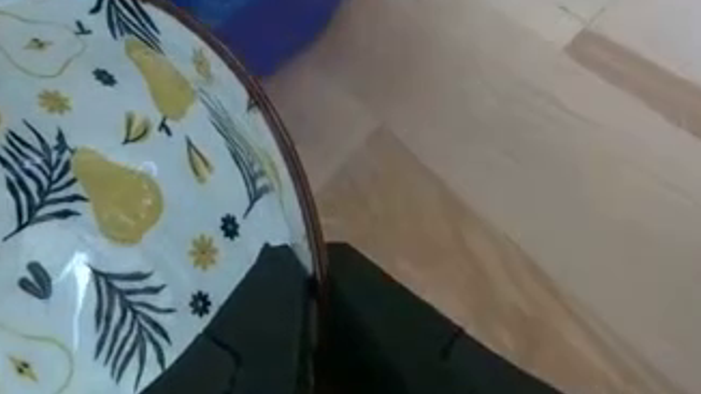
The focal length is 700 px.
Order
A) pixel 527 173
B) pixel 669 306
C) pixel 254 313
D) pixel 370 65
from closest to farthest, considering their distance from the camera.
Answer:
pixel 254 313
pixel 669 306
pixel 527 173
pixel 370 65

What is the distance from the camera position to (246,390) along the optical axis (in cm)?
6.3

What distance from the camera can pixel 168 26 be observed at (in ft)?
0.373

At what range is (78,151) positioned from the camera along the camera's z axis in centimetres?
13.3

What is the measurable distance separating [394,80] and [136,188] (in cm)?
10.0

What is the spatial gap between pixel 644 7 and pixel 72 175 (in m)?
0.145

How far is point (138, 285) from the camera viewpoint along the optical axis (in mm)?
134

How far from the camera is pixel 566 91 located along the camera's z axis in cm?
18.7

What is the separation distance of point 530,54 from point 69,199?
0.126 metres

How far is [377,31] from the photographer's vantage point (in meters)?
0.217

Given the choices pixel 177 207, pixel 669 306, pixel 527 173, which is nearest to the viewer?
pixel 177 207

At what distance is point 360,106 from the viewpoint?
0.696 feet

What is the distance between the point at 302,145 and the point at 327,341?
12.9cm

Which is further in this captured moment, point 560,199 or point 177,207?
point 560,199

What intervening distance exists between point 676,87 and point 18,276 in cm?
15.7

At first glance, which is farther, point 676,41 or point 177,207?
point 676,41

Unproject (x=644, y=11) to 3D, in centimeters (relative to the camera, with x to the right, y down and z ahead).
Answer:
(7.3, -4.7, 18.4)

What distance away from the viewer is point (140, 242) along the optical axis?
13.4 centimetres

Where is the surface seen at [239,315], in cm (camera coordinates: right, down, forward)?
(-1.3, 1.4, 8.0)

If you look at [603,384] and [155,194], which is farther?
[603,384]

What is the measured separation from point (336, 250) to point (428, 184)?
95 mm

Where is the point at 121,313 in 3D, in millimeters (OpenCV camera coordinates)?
(-46, 23, 134)

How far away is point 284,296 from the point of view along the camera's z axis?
0.086 metres
